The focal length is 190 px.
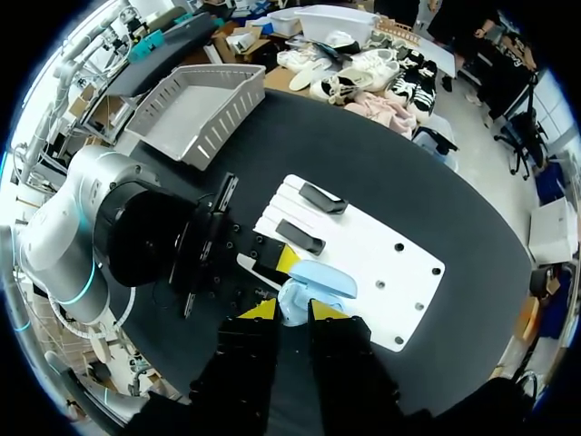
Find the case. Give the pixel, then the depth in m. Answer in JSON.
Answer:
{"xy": [316, 283], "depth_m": 0.117}

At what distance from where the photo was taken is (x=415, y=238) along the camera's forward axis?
259mm

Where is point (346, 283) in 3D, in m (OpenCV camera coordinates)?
(0.032, 0.035, 0.112)

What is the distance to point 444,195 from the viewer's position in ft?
0.86

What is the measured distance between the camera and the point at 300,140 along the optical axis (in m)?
0.31

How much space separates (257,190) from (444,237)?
32.7cm

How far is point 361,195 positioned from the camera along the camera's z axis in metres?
0.28

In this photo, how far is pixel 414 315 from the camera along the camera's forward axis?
0.755 ft

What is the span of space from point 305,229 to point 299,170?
0.328ft

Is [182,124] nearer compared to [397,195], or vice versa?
[397,195]

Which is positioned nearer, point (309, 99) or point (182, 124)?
point (309, 99)

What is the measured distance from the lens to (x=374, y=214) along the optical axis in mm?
273

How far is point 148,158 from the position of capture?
364 mm

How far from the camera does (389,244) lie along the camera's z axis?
25.5 cm

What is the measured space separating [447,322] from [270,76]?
1031 mm

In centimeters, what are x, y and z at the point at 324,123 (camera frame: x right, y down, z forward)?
(5.6, -19.5, 31.5)

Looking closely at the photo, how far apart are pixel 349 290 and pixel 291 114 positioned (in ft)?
1.11

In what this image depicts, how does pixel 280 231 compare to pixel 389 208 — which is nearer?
pixel 280 231
